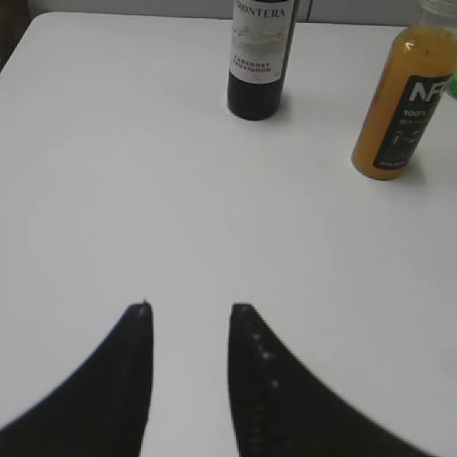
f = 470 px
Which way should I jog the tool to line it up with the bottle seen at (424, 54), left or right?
Right.

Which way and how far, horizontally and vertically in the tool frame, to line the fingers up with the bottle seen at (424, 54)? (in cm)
18.1 cm to the right; 6.1 cm up.

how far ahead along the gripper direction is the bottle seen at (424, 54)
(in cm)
28.0 cm.

